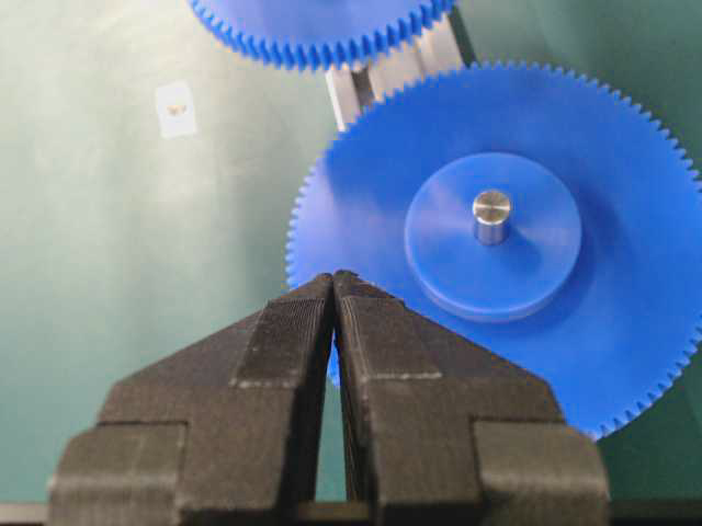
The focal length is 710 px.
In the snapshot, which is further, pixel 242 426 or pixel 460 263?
pixel 460 263

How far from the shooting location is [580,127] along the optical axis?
25.8 cm

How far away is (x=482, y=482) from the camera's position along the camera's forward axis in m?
0.070

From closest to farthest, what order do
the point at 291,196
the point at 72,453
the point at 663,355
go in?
the point at 72,453 → the point at 663,355 → the point at 291,196

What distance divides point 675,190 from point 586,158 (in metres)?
0.031

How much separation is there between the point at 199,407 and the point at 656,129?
22.3 centimetres

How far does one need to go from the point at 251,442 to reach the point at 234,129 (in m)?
0.292

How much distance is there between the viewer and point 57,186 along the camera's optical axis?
359mm

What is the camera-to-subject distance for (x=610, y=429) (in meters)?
0.223

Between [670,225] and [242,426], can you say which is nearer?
[242,426]

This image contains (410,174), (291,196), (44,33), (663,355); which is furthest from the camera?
(44,33)

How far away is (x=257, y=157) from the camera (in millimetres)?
342

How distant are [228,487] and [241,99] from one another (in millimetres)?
308

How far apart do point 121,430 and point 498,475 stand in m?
0.040

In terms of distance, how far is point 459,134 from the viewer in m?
0.266

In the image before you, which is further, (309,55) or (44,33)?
(44,33)

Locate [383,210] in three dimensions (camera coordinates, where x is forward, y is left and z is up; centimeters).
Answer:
(26.1, -1.3, 2.3)

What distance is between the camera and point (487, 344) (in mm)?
239

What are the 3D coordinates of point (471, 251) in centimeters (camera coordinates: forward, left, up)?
(24.1, -4.2, 0.7)

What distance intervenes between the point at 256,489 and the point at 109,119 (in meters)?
0.333

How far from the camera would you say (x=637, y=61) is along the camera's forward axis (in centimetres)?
32.1

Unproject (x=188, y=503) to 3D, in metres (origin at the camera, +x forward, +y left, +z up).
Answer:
(0.068, 0.015, -0.022)

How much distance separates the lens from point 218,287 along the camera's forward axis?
1.058ft
